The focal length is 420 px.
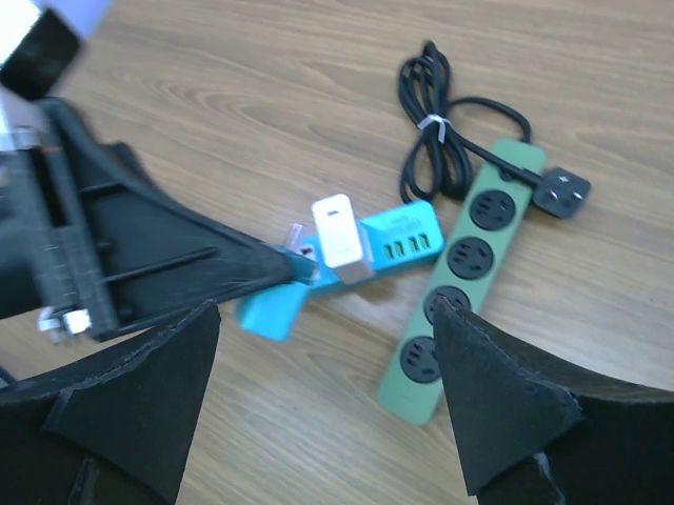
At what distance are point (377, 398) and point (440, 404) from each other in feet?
0.180

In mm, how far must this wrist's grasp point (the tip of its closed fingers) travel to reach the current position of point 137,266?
87

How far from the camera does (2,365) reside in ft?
1.542

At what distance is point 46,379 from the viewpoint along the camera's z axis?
8.3 cm

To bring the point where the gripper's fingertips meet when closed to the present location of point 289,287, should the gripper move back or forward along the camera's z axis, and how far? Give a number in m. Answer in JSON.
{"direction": "forward", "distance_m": 0.054}

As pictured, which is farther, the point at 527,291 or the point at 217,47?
the point at 217,47

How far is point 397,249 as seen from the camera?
0.353 m

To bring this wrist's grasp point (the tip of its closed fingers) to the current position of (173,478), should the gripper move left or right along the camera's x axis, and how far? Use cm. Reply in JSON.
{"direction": "left", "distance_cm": 4.0}

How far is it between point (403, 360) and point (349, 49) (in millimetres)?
341

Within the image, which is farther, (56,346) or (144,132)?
(144,132)

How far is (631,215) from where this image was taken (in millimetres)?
338

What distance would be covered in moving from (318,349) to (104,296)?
235 millimetres

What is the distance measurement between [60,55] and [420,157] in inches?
11.58

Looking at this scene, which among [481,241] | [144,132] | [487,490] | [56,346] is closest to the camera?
[487,490]

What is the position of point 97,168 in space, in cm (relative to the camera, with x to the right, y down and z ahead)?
(-10.3, -3.7, 17.5)

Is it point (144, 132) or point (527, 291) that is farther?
point (144, 132)

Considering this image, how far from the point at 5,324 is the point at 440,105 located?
54.4 cm

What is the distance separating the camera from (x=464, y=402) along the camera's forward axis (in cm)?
11.2

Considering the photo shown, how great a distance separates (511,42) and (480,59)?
3.3cm

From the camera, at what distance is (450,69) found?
15.77 inches

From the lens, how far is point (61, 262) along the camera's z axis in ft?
0.559

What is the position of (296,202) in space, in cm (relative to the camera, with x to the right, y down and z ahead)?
(-4.4, -5.4, 42.6)

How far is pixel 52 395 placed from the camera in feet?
0.235

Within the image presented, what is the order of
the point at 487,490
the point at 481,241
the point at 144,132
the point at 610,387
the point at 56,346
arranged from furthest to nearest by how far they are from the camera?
the point at 144,132 → the point at 56,346 → the point at 481,241 → the point at 487,490 → the point at 610,387

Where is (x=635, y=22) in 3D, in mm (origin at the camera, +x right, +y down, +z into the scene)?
(276, -217, 383)

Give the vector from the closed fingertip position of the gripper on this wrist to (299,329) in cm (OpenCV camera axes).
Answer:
(-3.2, 5.0, 23.8)

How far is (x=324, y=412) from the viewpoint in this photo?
0.360m
